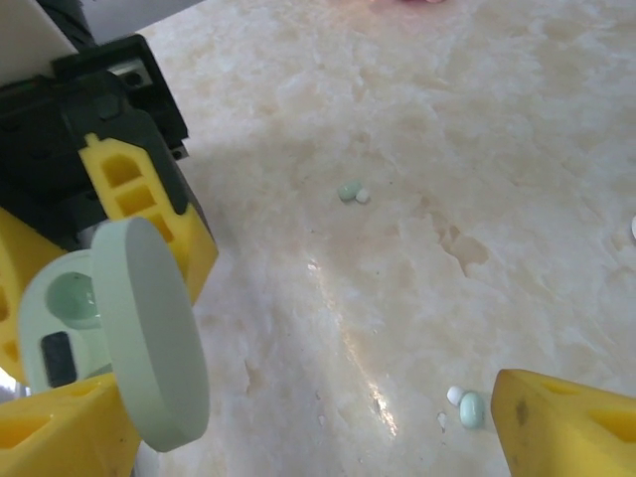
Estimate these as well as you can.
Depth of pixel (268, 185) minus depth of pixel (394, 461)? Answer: ~12.8 cm
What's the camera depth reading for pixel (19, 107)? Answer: ~13.0 cm
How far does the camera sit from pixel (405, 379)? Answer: ~27.3 cm
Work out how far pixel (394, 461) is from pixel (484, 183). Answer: ~22.9 cm
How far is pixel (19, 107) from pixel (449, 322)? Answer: ~27.1 cm
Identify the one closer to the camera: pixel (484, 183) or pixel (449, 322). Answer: pixel (449, 322)
